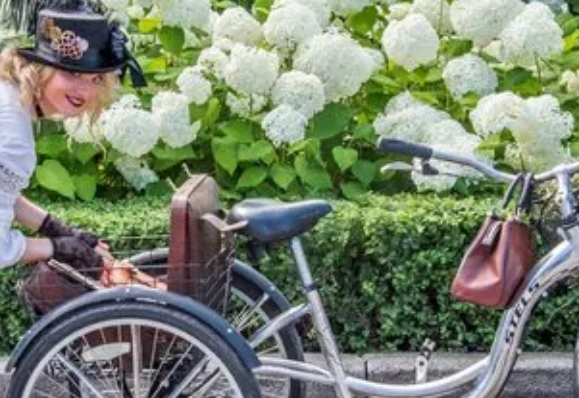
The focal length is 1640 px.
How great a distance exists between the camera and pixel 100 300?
174 inches

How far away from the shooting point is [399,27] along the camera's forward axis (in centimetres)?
704

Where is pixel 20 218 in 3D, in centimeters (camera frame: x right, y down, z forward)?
(-77, 6, 470)

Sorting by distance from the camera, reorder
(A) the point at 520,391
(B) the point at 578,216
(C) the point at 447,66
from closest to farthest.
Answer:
(B) the point at 578,216 < (A) the point at 520,391 < (C) the point at 447,66

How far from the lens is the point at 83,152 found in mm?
6755

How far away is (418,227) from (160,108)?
1146mm

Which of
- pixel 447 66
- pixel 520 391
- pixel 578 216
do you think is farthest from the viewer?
pixel 447 66

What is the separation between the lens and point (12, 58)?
4.40 metres

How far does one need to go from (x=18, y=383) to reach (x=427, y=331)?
218cm

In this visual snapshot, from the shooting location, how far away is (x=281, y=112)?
257 inches

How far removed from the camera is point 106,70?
4416 millimetres

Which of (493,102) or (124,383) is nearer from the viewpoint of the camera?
(124,383)

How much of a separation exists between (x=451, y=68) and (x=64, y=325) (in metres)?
2.96

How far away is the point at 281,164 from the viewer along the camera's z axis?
22.2 ft

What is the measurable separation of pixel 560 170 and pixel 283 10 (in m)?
2.69

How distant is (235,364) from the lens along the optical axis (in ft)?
14.4

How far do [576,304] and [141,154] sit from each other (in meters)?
1.80

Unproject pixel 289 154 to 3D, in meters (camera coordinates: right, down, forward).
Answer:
(0.00, -0.18, 6.80)

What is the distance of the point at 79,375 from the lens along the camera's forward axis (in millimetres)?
4522

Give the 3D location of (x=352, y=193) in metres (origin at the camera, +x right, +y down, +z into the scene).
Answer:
(0.26, -0.02, 6.68)

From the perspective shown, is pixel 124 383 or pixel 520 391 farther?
pixel 520 391

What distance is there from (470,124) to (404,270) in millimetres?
1112
